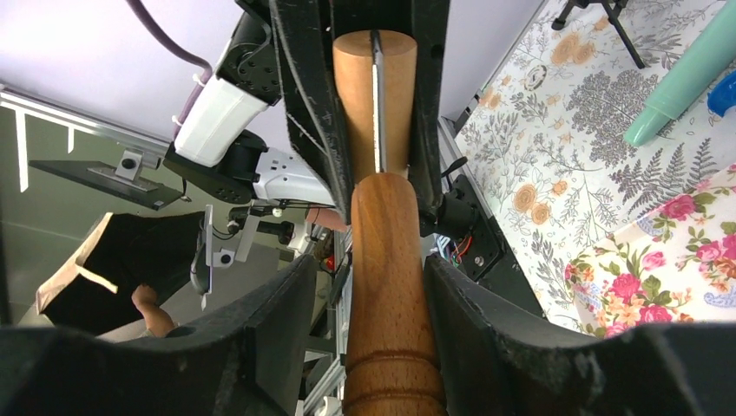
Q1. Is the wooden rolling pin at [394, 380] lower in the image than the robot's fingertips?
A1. Yep.

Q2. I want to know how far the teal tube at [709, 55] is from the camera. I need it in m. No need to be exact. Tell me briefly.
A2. 0.32 metres or so.

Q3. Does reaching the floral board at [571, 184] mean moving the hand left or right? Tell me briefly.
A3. From what I can see, right.

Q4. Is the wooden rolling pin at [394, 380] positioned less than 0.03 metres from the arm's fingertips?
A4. nope

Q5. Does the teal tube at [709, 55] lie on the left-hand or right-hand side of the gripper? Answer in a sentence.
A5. Pretty sure it's right.

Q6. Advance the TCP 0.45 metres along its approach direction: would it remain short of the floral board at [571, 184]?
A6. nope

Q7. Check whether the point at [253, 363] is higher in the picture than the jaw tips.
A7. Nope.

